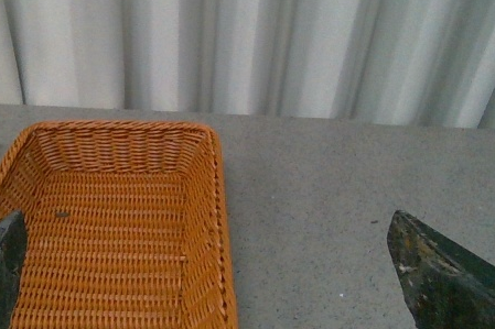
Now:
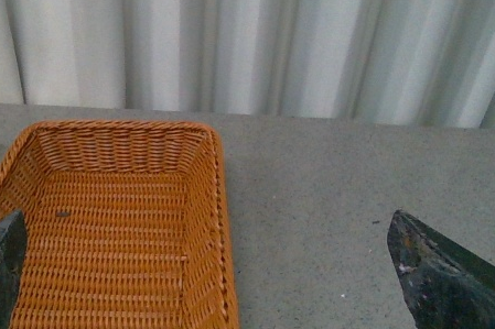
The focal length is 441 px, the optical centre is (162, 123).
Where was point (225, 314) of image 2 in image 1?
[224, 313]
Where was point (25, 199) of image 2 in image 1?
[25, 199]
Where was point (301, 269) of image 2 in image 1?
[300, 268]
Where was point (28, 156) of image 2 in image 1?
[27, 157]
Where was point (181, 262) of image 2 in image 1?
[180, 262]
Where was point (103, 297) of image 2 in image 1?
[102, 297]
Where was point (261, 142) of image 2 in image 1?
[260, 142]
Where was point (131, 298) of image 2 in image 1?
[131, 298]
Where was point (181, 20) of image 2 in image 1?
[180, 20]
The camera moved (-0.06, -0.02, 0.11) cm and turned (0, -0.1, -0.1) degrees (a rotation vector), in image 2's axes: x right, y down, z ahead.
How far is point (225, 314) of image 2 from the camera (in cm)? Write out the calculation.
Match in image 1: (224, 313)
Lens distortion: small
Corrected for the turn = (224, 313) rotated by (0, 0.1, 0.1) degrees = (224, 313)
Disparity in x = 224 - 225 = -1 px, too small to triangulate
Depth ~ 32.3 cm
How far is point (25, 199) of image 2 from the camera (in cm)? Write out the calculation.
Match in image 1: (25, 199)
Lens distortion: small
Corrected for the turn = (25, 199) rotated by (0, 0.1, 0.1) degrees = (26, 199)
Disparity in x = 26 - 25 = 1 px, too small to triangulate
Depth ~ 49.0 cm
